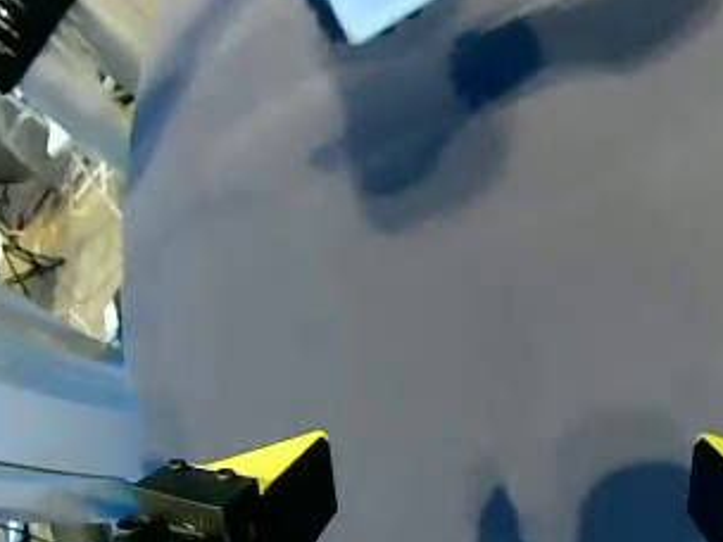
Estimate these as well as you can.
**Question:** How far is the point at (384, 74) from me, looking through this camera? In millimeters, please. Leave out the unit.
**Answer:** 379

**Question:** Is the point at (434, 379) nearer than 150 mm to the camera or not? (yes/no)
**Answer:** No.

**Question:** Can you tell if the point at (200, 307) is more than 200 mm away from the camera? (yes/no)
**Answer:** Yes.

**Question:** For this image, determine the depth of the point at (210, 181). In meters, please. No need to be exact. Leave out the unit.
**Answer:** 0.43

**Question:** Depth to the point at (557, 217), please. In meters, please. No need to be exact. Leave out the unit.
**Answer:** 0.27

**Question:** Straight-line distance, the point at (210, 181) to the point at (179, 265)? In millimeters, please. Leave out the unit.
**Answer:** 77

